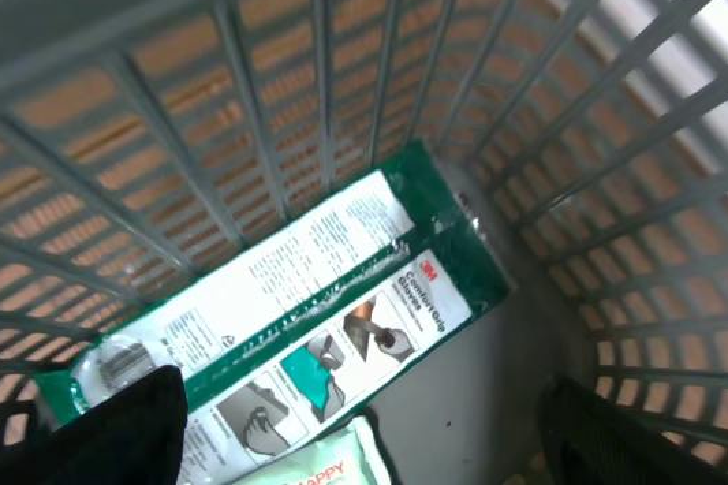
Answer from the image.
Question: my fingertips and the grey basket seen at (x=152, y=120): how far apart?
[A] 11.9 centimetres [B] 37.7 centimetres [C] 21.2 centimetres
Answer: [A] 11.9 centimetres

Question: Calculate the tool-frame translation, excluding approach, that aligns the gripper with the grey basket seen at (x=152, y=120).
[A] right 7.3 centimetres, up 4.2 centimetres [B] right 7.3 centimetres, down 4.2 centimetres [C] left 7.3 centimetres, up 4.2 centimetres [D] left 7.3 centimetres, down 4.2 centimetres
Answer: [C] left 7.3 centimetres, up 4.2 centimetres

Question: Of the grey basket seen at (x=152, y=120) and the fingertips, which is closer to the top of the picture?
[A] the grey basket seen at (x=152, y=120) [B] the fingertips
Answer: [A] the grey basket seen at (x=152, y=120)

